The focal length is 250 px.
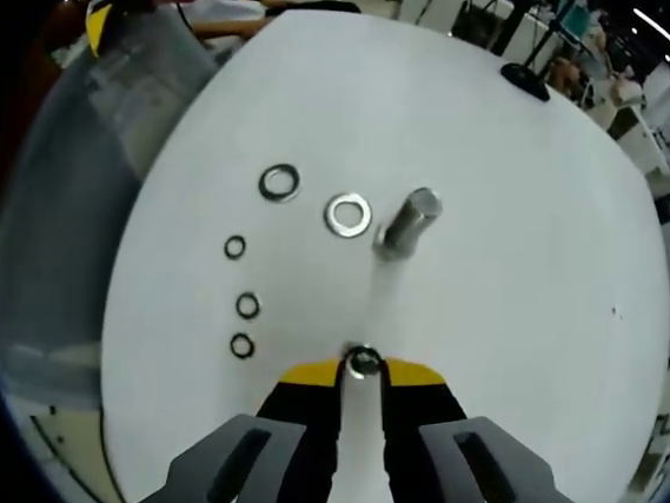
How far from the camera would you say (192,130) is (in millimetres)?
213

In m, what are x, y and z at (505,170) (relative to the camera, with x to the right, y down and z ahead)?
(0.179, -0.087, 0.209)

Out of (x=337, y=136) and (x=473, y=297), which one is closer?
(x=473, y=297)

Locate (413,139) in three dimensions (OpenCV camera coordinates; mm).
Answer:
(73, -107, 212)

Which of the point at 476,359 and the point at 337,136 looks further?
the point at 337,136

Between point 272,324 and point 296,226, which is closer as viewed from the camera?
point 272,324

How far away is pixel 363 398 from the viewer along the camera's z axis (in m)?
0.149

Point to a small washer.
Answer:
(364,361)

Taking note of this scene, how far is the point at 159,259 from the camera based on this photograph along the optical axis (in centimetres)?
17.3

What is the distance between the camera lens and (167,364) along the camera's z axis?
0.149 metres

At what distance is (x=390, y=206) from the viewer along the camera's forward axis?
7.49 inches

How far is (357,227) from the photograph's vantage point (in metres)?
0.183

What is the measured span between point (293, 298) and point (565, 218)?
307mm

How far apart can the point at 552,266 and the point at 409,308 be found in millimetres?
168

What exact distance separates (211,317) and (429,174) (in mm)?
211

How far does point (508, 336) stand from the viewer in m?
0.162

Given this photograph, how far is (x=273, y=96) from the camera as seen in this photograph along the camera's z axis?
22.6cm

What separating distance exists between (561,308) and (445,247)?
0.151 meters
